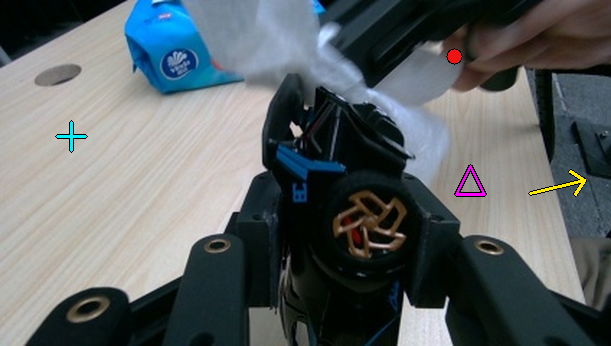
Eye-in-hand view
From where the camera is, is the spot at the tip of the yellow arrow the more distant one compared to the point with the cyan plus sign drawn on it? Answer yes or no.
yes
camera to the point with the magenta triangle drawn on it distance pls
about 24.1 centimeters
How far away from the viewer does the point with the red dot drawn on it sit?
about 13.5 centimeters
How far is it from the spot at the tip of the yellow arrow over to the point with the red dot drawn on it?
about 138.2 centimeters
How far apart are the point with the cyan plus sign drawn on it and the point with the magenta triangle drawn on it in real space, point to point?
about 35.4 centimeters
